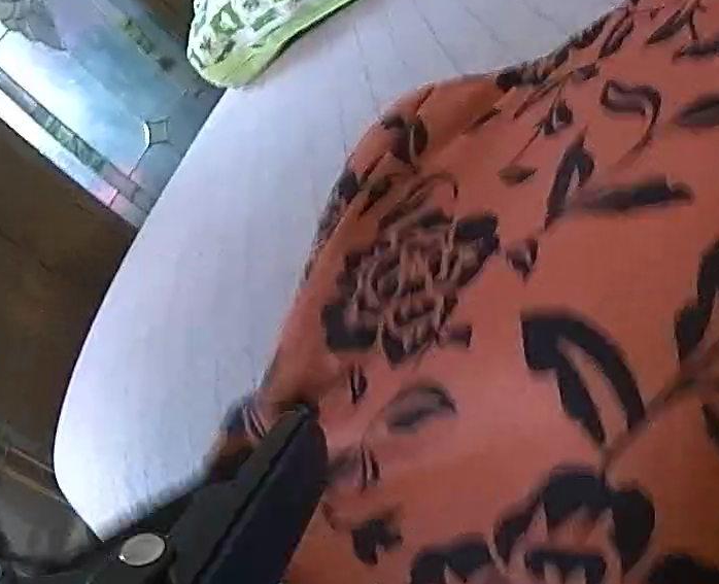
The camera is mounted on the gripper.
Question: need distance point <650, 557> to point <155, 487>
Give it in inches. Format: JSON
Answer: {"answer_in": 14.4}

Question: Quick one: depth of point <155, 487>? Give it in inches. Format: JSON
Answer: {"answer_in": 16.1}

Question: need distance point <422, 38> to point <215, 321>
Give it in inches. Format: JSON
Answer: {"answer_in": 11.0}

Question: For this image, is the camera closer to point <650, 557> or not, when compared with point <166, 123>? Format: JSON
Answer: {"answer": true}

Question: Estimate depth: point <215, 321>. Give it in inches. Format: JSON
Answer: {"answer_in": 18.4}

